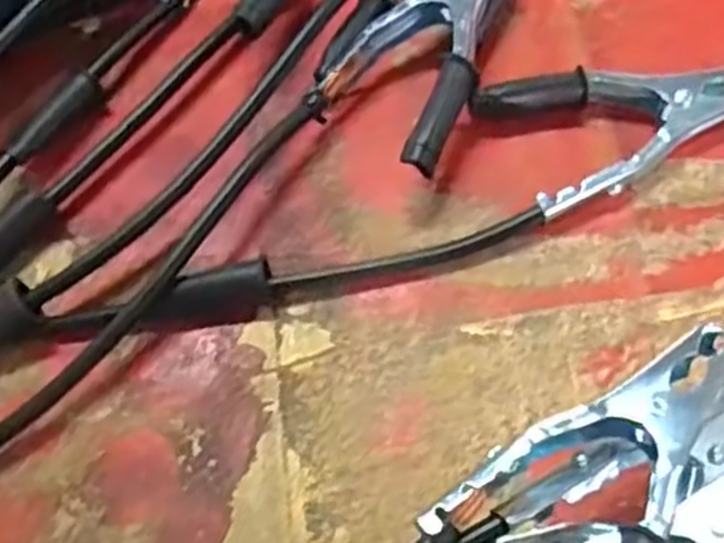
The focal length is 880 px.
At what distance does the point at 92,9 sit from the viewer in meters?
0.525

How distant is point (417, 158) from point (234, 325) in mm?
119

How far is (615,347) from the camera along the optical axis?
1.329ft

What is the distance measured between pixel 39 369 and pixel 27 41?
7.66 inches

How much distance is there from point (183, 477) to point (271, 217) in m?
0.138

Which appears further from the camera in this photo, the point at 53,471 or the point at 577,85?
the point at 577,85

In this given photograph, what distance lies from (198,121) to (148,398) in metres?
0.164

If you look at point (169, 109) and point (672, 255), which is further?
point (169, 109)

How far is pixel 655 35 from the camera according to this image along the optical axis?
49.3 centimetres

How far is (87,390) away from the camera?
41.8cm

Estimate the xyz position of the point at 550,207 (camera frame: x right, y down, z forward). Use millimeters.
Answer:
(92, -30, 423)

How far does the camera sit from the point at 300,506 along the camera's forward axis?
38.4 cm

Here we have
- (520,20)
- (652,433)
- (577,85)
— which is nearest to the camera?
(652,433)

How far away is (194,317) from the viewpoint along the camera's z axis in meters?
0.428

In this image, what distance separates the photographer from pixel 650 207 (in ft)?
1.443

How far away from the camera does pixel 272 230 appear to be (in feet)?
1.477

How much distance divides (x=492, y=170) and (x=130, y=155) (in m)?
0.191

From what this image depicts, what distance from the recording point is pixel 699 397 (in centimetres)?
31.6

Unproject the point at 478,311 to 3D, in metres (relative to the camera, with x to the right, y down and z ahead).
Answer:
(0.057, 0.020, 0.420)

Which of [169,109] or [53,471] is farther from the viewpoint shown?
[169,109]

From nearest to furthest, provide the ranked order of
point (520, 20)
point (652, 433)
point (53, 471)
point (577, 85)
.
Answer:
1. point (652, 433)
2. point (53, 471)
3. point (577, 85)
4. point (520, 20)

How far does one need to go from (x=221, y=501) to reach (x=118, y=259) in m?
0.138

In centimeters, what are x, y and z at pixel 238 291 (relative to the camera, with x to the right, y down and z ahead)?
(-5.8, 1.0, 42.3)
